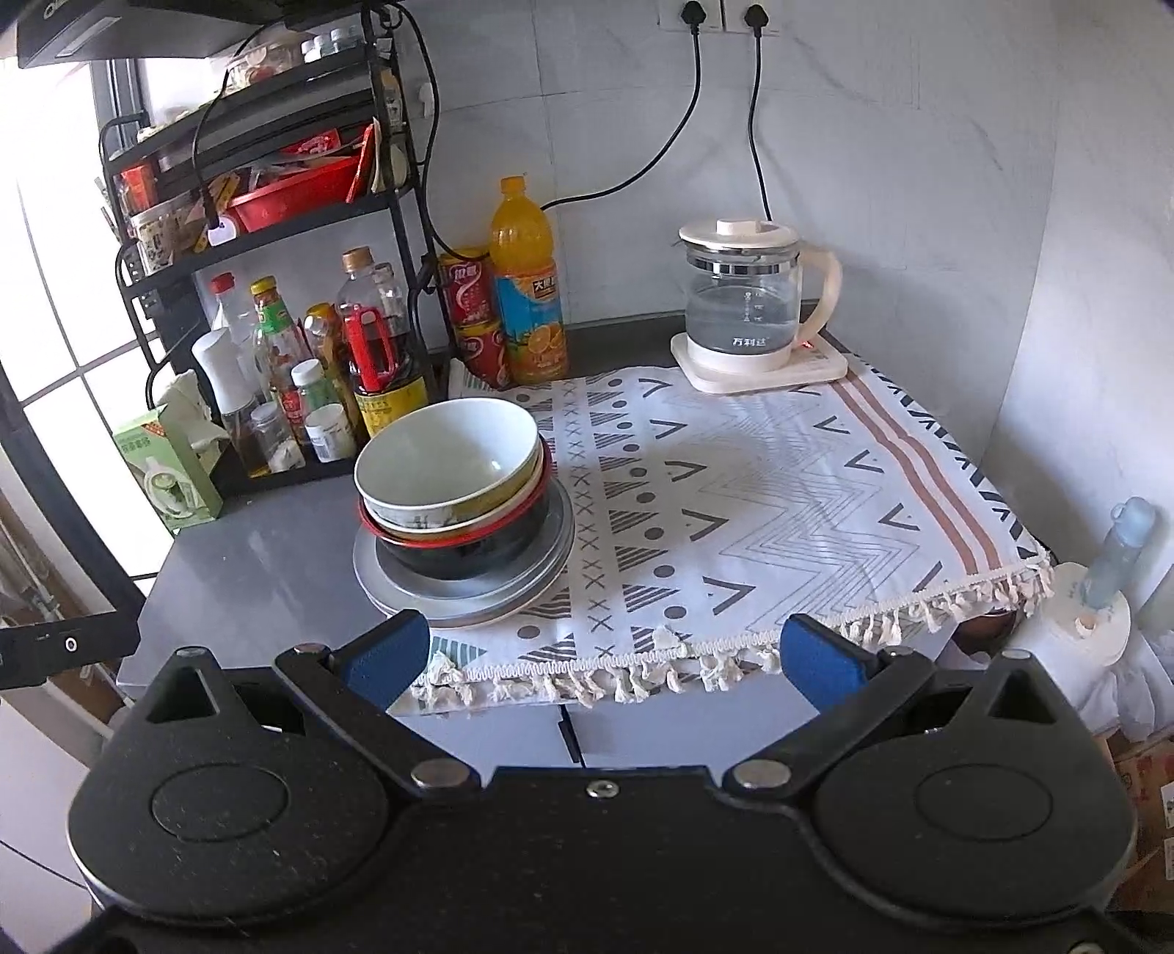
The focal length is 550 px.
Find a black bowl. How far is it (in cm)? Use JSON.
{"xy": [462, 561], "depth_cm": 40.1}
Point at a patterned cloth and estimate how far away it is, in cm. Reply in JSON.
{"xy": [723, 518], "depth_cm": 50.6}
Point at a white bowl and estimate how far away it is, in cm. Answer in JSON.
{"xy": [450, 461], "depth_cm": 47.4}
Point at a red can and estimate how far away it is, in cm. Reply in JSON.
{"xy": [483, 343], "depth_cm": 69.5}
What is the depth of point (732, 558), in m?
0.469
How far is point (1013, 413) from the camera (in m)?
0.970
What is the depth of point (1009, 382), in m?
0.966
